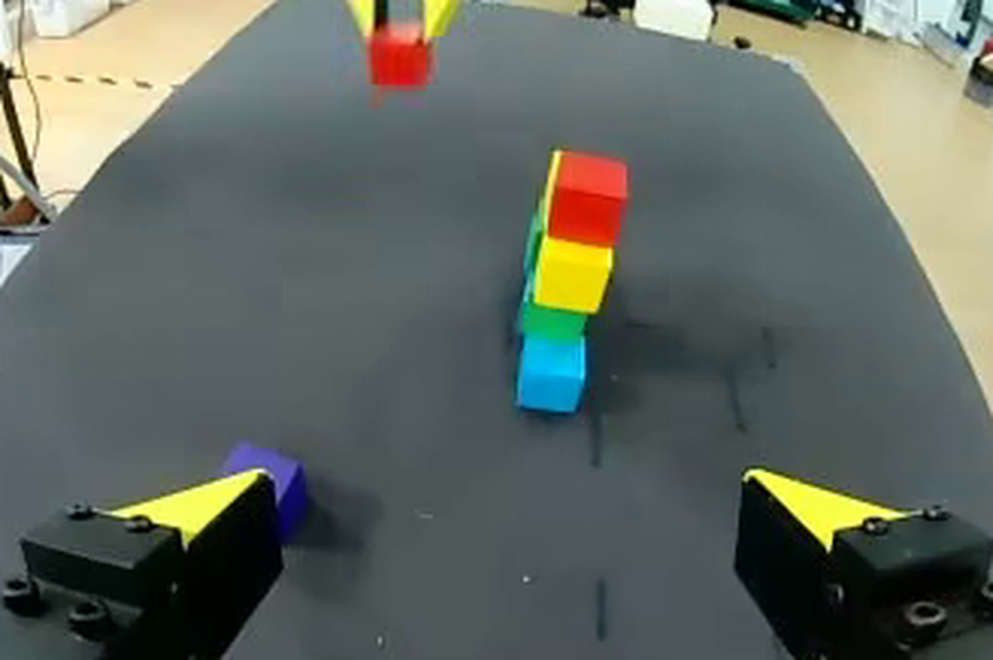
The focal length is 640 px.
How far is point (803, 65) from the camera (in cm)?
308.8
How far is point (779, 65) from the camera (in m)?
0.786
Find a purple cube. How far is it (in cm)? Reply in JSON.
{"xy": [292, 498], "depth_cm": 24.0}
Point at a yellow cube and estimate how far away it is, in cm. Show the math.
Position in the image: (576, 270)
Edges: (536, 270), (607, 283)
Size in pixels = sqrt((607 - 536)^2 + (283 - 270)^2) = 72 px
Real size: about 3.3 cm
Depth = focal length * real size / size in pixels = 640 * 3.3 / 72 = 29.3 cm
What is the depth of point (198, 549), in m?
0.072
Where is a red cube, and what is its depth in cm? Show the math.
Position in the image: (588, 195)
Edges: (580, 240), (597, 157)
Size in pixels = sqrt((597 - 580)^2 + (240 - 157)^2) = 85 px
Real size: about 3.8 cm
Depth = focal length * real size / size in pixels = 640 * 3.8 / 85 = 28.6 cm
